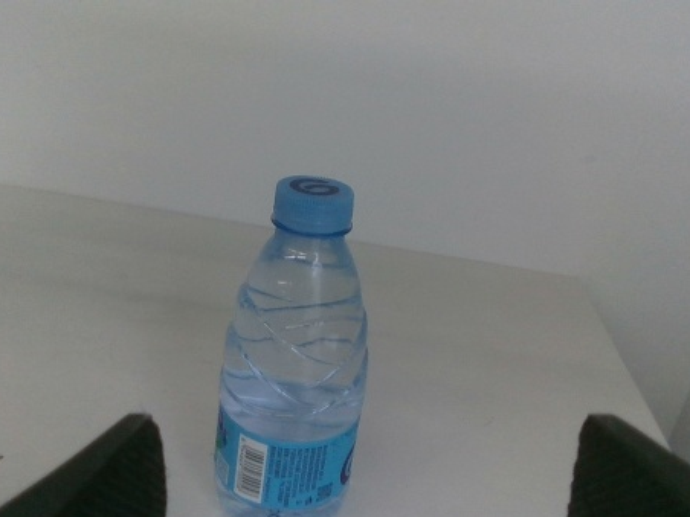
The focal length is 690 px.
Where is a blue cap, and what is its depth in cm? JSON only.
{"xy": [315, 199], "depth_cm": 26.7}
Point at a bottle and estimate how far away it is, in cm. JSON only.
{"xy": [295, 366], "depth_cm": 27.6}
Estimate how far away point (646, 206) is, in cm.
62.7
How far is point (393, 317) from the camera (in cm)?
53.2
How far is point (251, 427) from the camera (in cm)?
28.4
